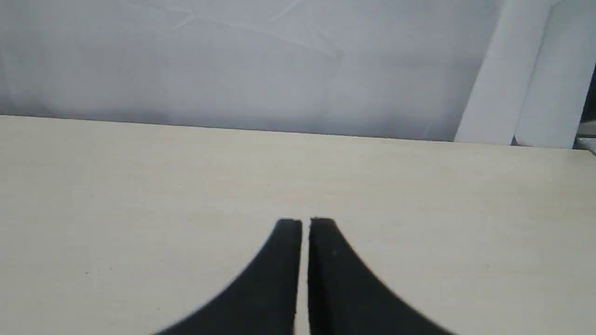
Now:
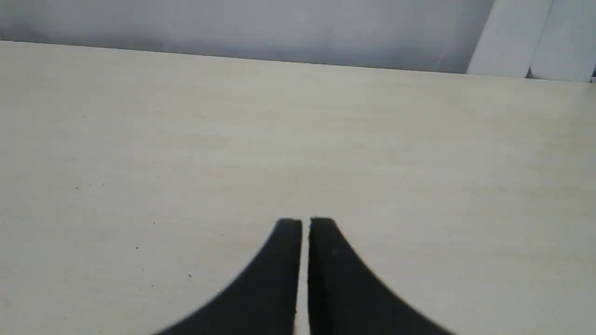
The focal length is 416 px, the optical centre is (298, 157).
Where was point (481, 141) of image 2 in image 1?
[469, 215]
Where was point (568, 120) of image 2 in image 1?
[552, 190]
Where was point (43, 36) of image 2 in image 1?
[53, 110]
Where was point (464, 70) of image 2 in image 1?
[452, 139]
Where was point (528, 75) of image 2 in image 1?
[513, 143]
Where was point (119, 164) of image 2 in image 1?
[125, 249]
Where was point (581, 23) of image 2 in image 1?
[561, 95]
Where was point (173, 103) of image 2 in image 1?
[177, 180]
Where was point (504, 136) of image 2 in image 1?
[491, 209]
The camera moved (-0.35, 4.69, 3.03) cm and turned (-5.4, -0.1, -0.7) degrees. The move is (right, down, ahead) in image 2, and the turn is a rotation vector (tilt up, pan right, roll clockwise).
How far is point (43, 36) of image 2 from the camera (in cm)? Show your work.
Match in image 1: (53, 110)
Lens distortion: small
With the camera's turn undone = (53, 110) rotated by (5.4, 0.1, 0.7) degrees = (51, 67)
Shift in y = 67 - 36 = 31 px
Pixels from centre = 67 - 157 = -90 px
Depth = (focal length * move down - pixels from centre * move ahead) / shift = (416 * 4.69 - (-90) * 3.03) / 31 = (1951.04 - (-272.7)) / 31 = 2223.74 / 31 = 71.7 cm
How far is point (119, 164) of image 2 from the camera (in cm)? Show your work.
Match in image 1: (125, 249)
Lens distortion: small
With the camera's turn undone = (125, 249) rotated by (5.4, 0.1, 0.7) degrees = (128, 206)
Shift in y = 206 - 164 = 42 px
Pixels from centre = 206 - 157 = 49 px
Depth = (focal length * move down - pixels from centre * move ahead) / shift = (416 * 4.69 - 49 * 3.03) / 42 = (1951.04 - 148.47) / 42 = 1802.57 / 42 = 42.9 cm
